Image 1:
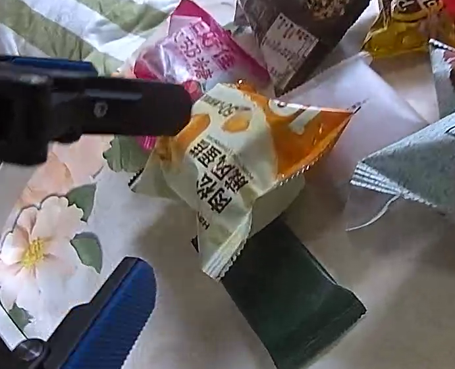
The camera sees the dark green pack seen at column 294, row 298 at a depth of 19.5 cm.
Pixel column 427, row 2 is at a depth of 22.8 cm.
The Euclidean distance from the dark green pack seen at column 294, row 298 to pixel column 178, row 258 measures 8.0 cm.
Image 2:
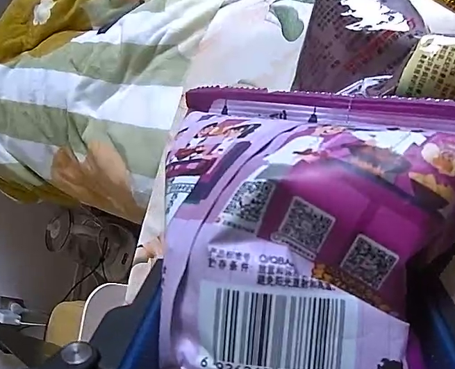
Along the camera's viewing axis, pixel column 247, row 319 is 8.5 cm out.
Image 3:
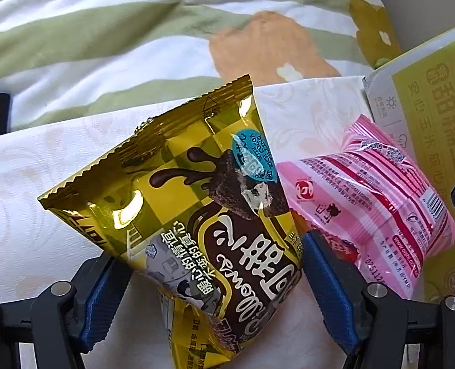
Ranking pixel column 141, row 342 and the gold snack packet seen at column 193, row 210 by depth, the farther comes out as pixel column 141, row 342.
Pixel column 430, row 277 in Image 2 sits 9.6 cm from the camera.
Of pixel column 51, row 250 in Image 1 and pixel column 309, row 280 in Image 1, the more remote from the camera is pixel column 51, row 250 in Image 1.
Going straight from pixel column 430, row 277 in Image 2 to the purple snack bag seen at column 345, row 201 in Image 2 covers 3.4 cm.
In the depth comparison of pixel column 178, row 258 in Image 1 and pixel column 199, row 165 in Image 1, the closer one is pixel column 199, row 165 in Image 1.
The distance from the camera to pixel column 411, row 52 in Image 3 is 17.2 cm.
